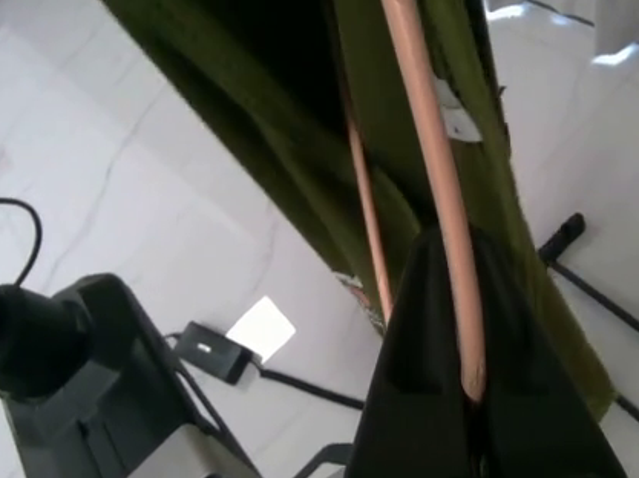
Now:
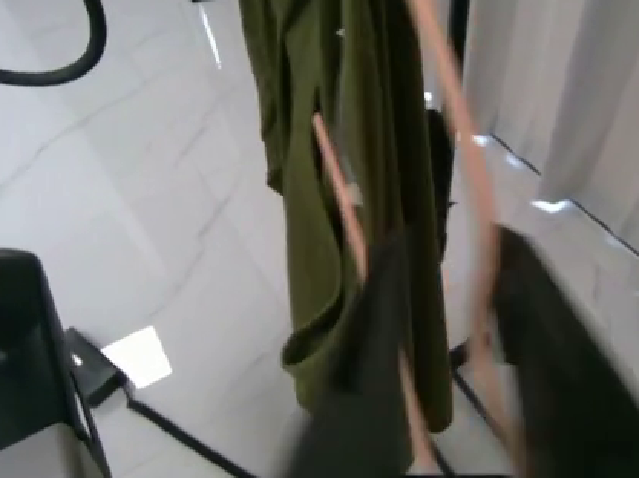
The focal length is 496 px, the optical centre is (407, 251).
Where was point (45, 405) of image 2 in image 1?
[167, 411]
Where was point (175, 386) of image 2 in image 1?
[297, 348]
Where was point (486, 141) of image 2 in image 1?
[524, 10]
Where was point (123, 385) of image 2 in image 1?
[251, 359]
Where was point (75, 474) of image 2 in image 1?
[214, 466]
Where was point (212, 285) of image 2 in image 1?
[296, 247]
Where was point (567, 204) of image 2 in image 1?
[633, 48]
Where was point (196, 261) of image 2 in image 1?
[275, 229]
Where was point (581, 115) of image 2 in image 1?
out of view
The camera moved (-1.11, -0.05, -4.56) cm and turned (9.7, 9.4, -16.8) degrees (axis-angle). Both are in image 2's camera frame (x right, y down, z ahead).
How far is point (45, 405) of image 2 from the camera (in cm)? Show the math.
In image 1: (167, 411)
Lens distortion: too large to triangulate
Depth ≈ 39.3 cm
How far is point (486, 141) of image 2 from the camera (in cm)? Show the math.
In image 1: (524, 10)
Lens distortion: small
Corrected for the turn = (524, 10) rotated by (-9.7, -9.4, 16.8) degrees = (484, 140)
Shift in x = 484 − 486 = -2 px, too small to triangulate
Depth ≈ 174.4 cm
